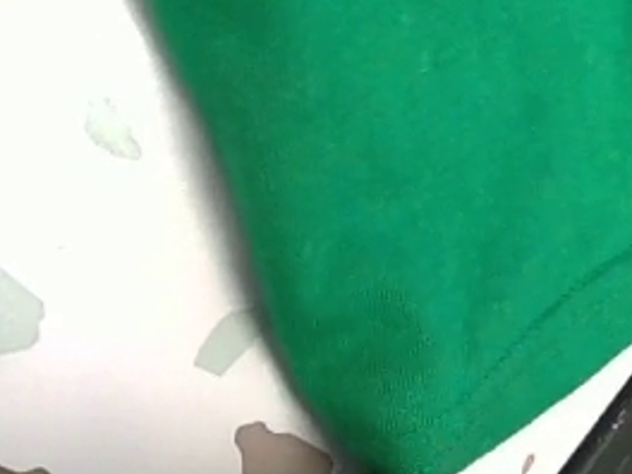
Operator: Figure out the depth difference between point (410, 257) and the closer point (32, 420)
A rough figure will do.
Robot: Something like 27 millimetres.
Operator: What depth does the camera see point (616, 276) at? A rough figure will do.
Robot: Estimated at 171 millimetres.
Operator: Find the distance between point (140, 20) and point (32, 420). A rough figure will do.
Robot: Straight line: 48 millimetres.
